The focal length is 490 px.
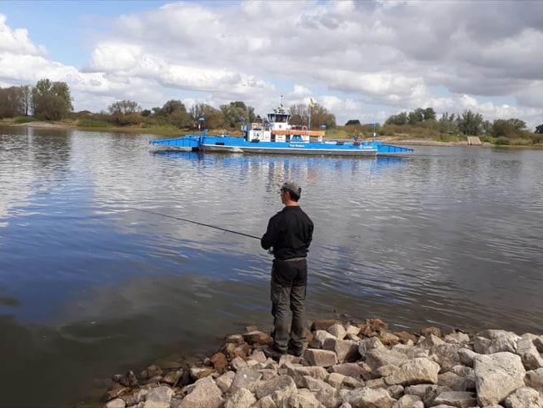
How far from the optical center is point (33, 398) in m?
6.03

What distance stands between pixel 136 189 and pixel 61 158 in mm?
17843

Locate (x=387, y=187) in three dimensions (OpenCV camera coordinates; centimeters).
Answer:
(717, -103, 3025)

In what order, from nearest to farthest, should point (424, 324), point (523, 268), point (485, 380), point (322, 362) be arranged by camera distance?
1. point (485, 380)
2. point (322, 362)
3. point (424, 324)
4. point (523, 268)

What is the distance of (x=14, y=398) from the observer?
19.7 ft

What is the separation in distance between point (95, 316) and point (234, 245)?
5.61 metres

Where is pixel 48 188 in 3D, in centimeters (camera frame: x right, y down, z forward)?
(-988, -67, 2137)

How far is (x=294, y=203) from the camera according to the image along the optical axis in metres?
6.91

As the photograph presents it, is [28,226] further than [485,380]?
Yes

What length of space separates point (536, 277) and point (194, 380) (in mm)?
9423

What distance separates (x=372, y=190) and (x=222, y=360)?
22.6 metres

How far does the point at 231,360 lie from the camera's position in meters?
6.86

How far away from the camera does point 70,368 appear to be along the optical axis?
667 cm

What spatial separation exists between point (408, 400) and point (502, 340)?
6.55ft

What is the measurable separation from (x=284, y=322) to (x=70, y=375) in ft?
9.82

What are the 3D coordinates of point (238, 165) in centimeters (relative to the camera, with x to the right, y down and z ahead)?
(-288, -335, 4251)

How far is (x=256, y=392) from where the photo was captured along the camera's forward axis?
5505 millimetres

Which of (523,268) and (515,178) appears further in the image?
(515,178)

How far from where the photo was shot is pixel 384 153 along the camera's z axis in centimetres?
6920

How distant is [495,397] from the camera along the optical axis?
178 inches

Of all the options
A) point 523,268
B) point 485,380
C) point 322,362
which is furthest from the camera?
point 523,268

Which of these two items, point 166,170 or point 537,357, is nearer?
point 537,357

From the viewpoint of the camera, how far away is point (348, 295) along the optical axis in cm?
1009
